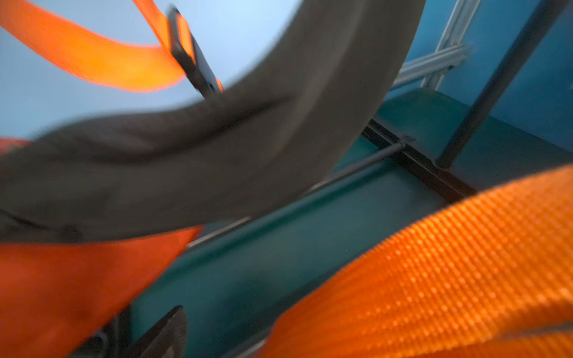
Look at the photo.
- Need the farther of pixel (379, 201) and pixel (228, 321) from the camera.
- pixel (379, 201)
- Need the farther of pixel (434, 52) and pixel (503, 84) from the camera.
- pixel (434, 52)
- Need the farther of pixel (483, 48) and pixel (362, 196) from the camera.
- pixel (483, 48)
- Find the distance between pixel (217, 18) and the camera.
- about 11.5 inches
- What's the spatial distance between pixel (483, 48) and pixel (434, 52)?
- about 3.9 inches
